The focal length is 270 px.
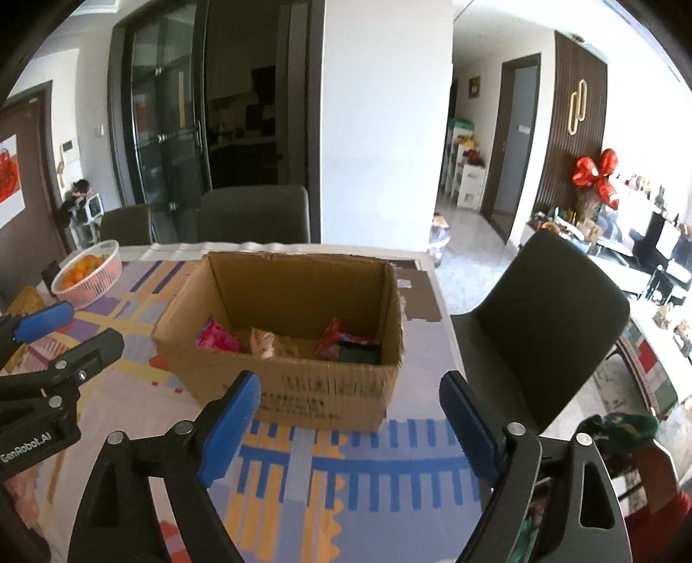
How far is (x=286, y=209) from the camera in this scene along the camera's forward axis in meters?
0.715

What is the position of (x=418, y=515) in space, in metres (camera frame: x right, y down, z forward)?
(0.073, 0.231, 0.208)

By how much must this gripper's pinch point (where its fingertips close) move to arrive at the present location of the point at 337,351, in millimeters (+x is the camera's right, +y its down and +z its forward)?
(-17, 31, 207)

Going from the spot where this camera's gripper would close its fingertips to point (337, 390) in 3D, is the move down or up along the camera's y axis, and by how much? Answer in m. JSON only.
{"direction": "down", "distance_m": 0.040}

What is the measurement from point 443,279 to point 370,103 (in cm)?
130.8

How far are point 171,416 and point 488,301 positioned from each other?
80.2 cm

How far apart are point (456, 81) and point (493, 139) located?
6.545ft

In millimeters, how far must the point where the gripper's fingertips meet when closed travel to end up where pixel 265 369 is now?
100

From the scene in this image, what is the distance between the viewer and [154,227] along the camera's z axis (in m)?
1.611

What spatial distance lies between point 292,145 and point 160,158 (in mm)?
961

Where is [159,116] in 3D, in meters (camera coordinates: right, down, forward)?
(-1.234, -1.180, 1.086)

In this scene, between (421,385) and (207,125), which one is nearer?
(421,385)

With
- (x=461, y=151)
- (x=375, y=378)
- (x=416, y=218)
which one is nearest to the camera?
(x=375, y=378)

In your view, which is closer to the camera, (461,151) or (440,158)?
(440,158)

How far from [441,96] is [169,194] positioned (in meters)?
1.789

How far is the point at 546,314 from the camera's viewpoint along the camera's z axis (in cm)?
51.1

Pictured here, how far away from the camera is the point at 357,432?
0.954 feet

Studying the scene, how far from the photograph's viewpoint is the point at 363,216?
136.5 centimetres

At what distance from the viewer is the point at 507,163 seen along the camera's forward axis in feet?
8.473

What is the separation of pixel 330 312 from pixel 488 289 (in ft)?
5.918

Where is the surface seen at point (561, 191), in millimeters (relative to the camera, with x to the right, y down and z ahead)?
(1891, -952, 1680)

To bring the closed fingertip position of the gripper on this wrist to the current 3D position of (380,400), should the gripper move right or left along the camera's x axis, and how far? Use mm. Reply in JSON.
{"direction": "right", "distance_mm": 26}

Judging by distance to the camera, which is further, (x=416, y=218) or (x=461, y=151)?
(x=461, y=151)

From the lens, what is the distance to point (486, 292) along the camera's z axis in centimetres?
177.5

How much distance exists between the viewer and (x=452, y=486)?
23.1 centimetres

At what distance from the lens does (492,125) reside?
8.038ft

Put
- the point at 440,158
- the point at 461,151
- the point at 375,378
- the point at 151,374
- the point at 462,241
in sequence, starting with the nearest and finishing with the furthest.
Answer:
the point at 375,378 → the point at 151,374 → the point at 440,158 → the point at 462,241 → the point at 461,151
